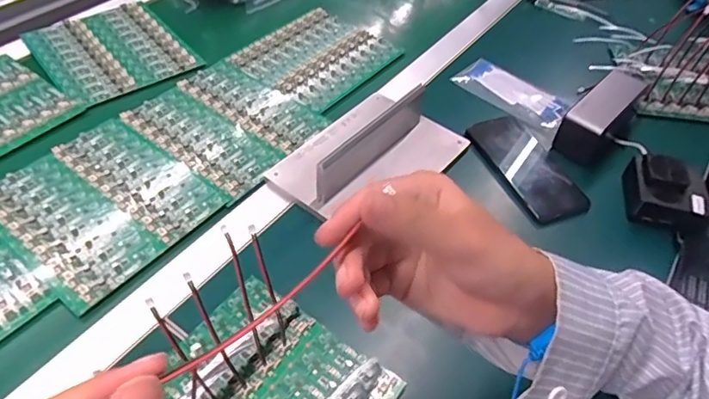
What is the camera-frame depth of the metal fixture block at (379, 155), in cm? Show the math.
Opposite edges: (279, 193), (425, 86)
Physical size across the view ≈ 19.6 cm
Size in pixels = sqrt((425 - 279)^2 + (193 - 86)^2) = 181 px
Focal length ≈ 520 px
Depth = focal length * physical size / size in pixels = 520 * 19.6 / 181 = 56.3 cm
